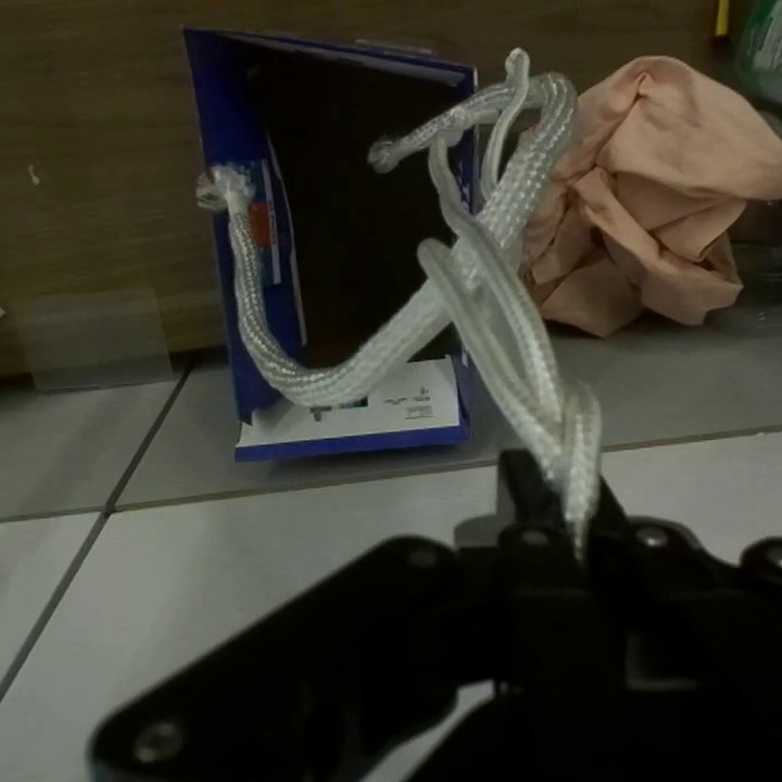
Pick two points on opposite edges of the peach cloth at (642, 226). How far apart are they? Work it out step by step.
Physical span ≈ 22.9 cm
Opposite edges: (588, 331), (718, 83)
Span in pixels = √((718 − 588)² + (331 − 83)²) = 280 px
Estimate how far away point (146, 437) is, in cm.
65.5
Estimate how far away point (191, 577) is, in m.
0.47
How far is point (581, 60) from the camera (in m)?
0.68
